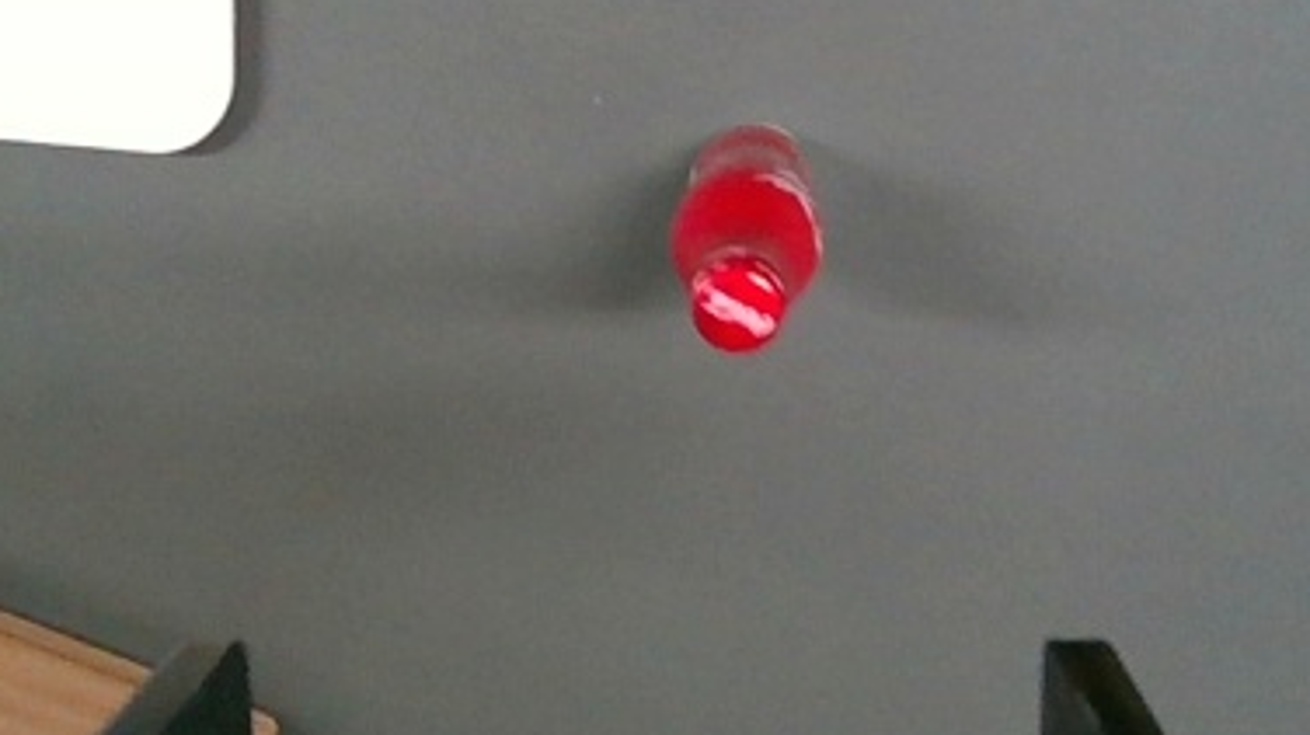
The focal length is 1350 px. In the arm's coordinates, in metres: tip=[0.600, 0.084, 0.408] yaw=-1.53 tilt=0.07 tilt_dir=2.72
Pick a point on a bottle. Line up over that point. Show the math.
Bottle: pixel (740, 242)
Where the gripper would land: (723, 177)
Error right in the image ≈ 0.007 m
Error up in the image ≈ -0.011 m
Image right, in the arm's axes = (cos(yaw), sin(yaw)) = (cos(-1.53), sin(-1.53)) = (0.041, -0.999)
Image up, in the arm's axes = (-sin(yaw), cos(yaw)) = (0.999, 0.041)
Move = error right · image right + error up · image up = 0.007 · (0.041, -0.999) + (-0.011) · (0.999, 0.041) = (-0.011, -0.007) m
New position = tip + move = (0.600, 0.084) + (-0.011, -0.007) = (0.589, 0.077) m
Length of the move = √((-0.011)² + (-0.007)²) = 0.013 m
Lined up before the move (within 0.02 m)? 0.013 < 0.02, so yes
